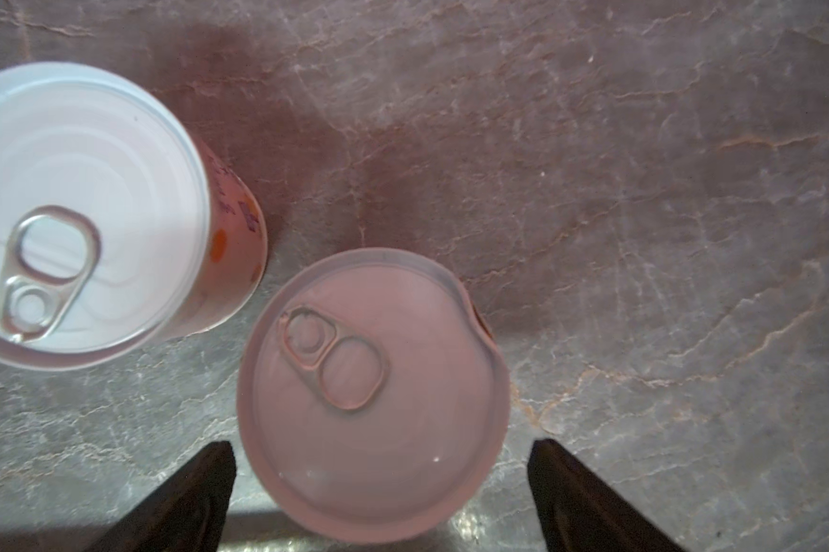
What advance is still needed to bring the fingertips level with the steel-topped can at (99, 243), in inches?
~0.7 in.
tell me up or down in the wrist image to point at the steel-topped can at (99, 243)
Up.
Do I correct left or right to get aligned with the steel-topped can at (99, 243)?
Left.
